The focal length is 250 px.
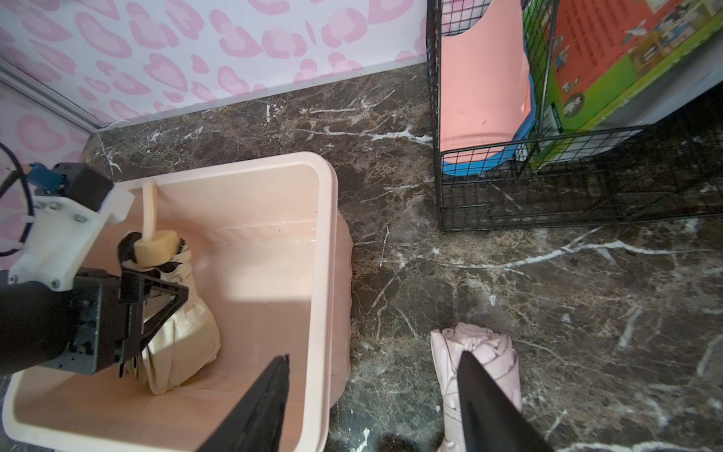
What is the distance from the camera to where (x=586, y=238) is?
0.897 feet

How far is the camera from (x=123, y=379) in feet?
0.879

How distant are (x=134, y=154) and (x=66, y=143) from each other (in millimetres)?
196

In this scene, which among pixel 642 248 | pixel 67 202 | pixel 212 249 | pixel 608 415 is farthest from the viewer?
pixel 212 249

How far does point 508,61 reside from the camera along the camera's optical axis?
0.958 ft

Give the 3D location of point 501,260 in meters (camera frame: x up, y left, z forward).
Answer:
(-0.036, -0.162, 0.287)

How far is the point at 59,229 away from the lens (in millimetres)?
185

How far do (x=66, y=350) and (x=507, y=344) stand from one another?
34.8cm

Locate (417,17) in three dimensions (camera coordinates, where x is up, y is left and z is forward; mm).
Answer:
(300, -90, 388)

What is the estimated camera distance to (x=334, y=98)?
43.1 centimetres

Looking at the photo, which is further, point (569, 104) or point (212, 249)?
point (212, 249)

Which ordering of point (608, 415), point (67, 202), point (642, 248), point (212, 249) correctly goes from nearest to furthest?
point (67, 202) < point (608, 415) < point (642, 248) < point (212, 249)

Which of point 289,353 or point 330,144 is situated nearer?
point 289,353

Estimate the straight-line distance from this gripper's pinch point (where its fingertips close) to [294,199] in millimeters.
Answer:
205

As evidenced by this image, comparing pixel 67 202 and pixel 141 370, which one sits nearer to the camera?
pixel 67 202

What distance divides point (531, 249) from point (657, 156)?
168 mm

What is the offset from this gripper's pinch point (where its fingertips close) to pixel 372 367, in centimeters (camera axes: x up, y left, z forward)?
(-9.8, -1.1, 19.2)

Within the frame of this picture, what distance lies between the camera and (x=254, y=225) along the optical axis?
1.049ft

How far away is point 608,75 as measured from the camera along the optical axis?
219 millimetres

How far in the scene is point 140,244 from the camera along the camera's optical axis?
233mm

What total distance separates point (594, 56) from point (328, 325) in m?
0.321

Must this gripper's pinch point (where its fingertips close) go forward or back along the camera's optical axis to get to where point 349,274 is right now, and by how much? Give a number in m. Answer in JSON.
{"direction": "forward", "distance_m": 0.209}

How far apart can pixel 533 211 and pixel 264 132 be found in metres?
0.426

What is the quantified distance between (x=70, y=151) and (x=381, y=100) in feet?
2.318

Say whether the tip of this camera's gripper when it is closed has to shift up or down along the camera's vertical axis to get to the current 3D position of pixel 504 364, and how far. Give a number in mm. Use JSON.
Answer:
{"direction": "down", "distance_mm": 58}

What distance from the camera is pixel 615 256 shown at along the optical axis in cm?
26.2

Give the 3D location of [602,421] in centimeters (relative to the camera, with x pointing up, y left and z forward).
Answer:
(-16.3, -21.8, 22.6)
